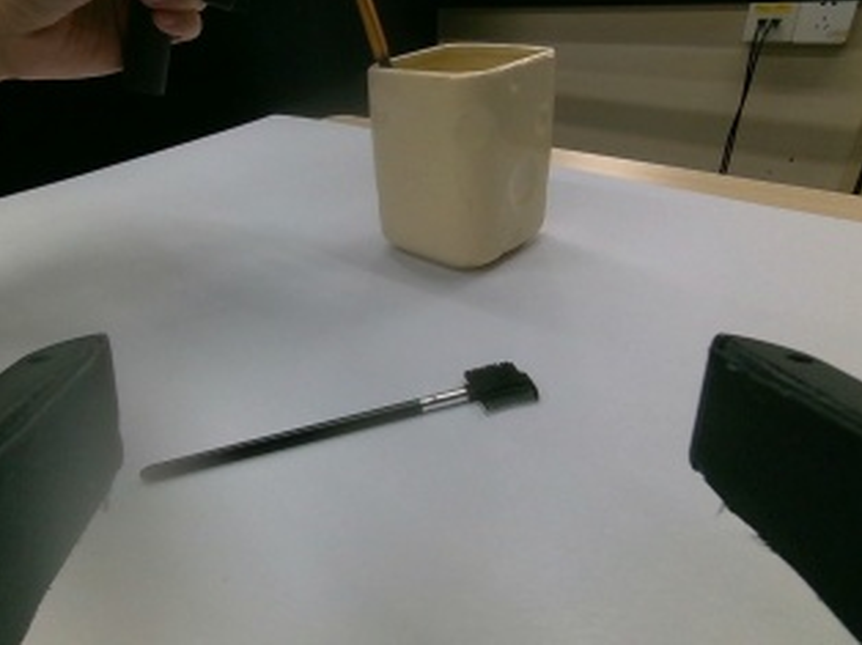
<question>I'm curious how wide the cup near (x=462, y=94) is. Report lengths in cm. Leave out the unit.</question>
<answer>9.7</answer>
